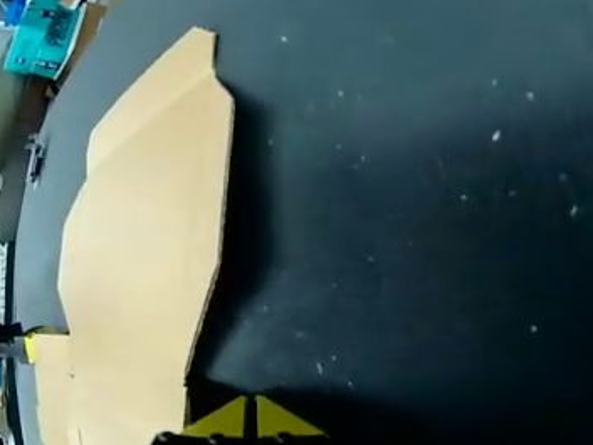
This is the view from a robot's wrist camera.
Prompt: Need the farther of the point at (488, 296) and the point at (316, 319) from the camera.
Response: point at (316, 319)

Prompt: How much distance lies between the point at (217, 57) and the point at (488, 296), point to point, in millimeters? Roughly is fine.
Response: 158

Prompt: Less than 50 mm from the camera: is that where the point at (398, 251) is? True or false?
Response: False.

Prompt: Estimate the camera's range to the point at (217, 57). Measure in millimeters. Roughly is fine.
Response: 163

Prompt: Measure the straight-line distance from the point at (41, 153) to the point at (398, 251). Measure in millimeters. Roughly is fine.
Response: 632

Prompt: how far between the point at (316, 319) and the point at (259, 81)
Measure in millimeters. Roughly is fine.
Response: 97

Prompt: Say the depth of the point at (41, 153). Measure in millimeters. Roughly is fine.
Response: 493

